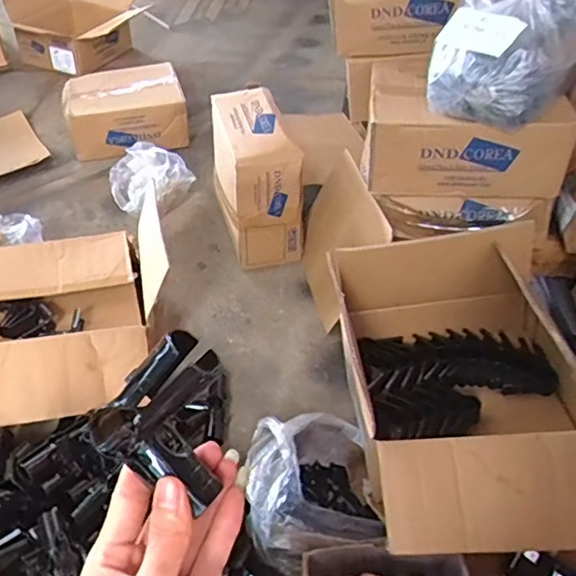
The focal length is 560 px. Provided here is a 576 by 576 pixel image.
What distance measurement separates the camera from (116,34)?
7.038 ft

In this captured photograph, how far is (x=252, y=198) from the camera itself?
1.133 m

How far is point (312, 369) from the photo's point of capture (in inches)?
42.07

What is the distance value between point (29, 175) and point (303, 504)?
123.8 centimetres

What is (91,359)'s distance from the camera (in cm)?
92.1

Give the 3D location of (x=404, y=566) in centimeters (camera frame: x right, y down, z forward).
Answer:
(15.8, 38.0, 79.9)

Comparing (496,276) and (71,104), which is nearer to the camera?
(496,276)

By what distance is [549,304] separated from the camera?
1153 mm

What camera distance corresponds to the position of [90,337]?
914mm

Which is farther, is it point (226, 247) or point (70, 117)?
point (70, 117)

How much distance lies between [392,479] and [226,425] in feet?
1.029

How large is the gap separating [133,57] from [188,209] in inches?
42.94

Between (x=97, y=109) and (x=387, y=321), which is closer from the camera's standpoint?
(x=387, y=321)

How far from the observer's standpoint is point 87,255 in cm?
109.5

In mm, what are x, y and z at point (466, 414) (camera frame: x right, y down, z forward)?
(267, 189, 877)

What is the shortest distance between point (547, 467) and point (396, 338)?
0.344m

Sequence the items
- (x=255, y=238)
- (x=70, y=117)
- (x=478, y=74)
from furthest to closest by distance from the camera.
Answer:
(x=70, y=117), (x=255, y=238), (x=478, y=74)

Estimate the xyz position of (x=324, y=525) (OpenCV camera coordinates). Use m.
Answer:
(0.045, 0.306, 0.744)

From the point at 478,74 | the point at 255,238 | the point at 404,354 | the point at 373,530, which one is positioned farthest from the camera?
the point at 255,238

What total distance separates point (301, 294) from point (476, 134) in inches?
19.05

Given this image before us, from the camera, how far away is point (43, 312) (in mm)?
1013

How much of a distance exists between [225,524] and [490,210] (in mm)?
815

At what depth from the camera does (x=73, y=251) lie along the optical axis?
1103 mm
